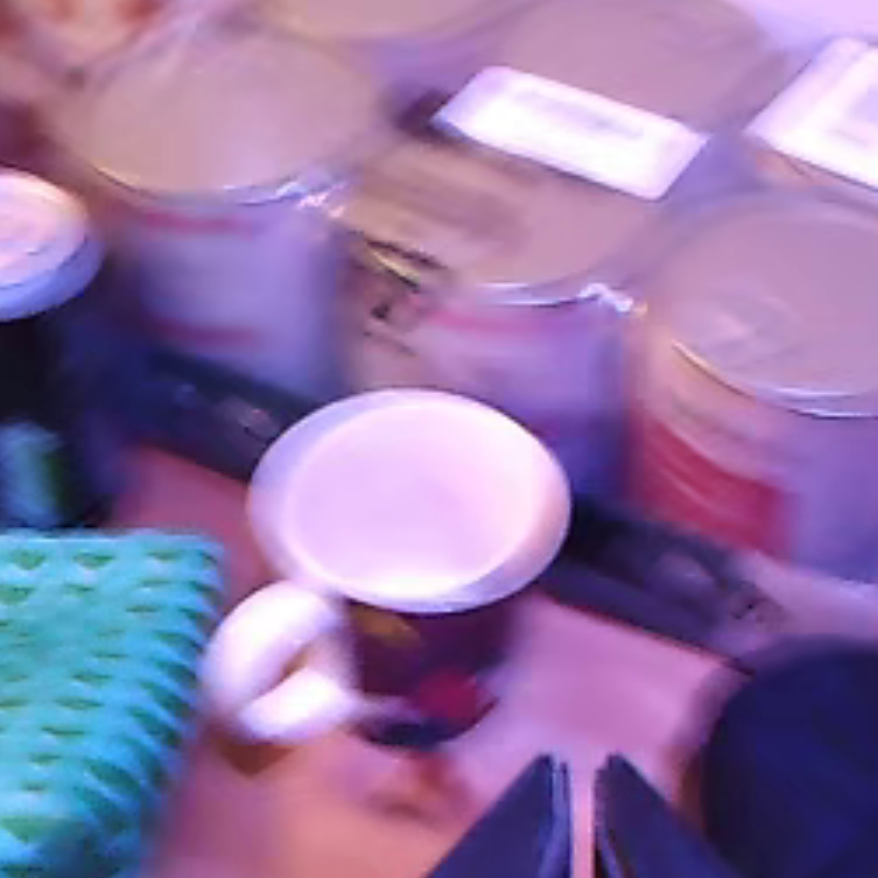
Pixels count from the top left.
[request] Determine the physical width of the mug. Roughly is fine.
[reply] 75 mm.
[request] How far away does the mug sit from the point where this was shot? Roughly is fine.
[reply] 454 mm.
